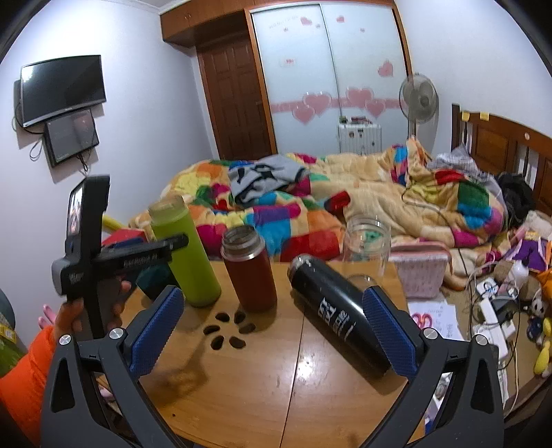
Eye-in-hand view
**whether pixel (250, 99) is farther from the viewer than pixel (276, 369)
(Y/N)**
Y

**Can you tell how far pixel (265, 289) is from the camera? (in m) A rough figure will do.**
about 0.3 metres

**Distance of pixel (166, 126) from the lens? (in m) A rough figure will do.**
about 1.9 metres

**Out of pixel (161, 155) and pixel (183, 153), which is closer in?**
pixel (161, 155)

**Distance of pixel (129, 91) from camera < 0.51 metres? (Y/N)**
N

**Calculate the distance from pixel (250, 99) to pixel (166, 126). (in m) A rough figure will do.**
about 1.2 metres

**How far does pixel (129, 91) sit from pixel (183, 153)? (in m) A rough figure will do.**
about 1.0 metres

